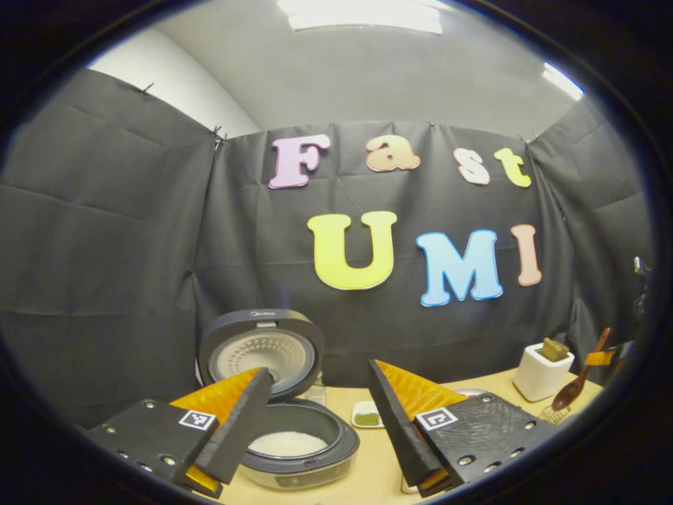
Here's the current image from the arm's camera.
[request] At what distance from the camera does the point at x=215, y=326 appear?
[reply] About 314 millimeters.
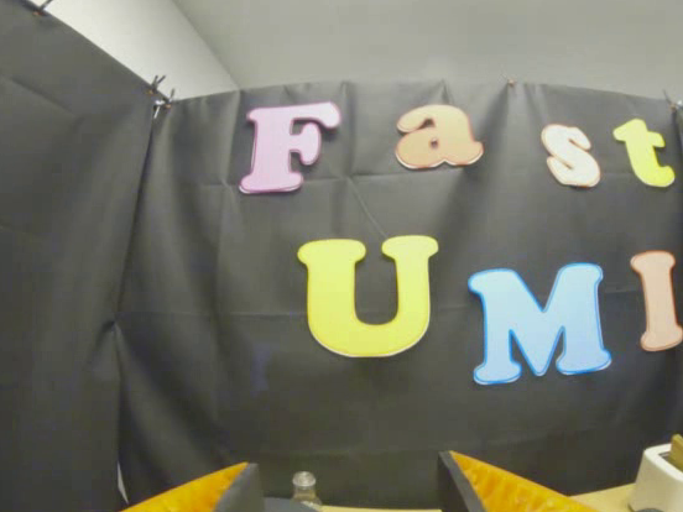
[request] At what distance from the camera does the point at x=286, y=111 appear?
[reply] About 1282 millimeters.
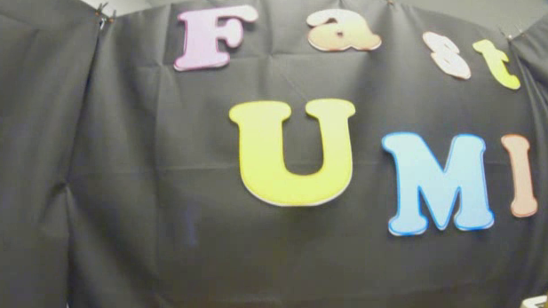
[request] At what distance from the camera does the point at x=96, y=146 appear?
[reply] About 817 millimeters.
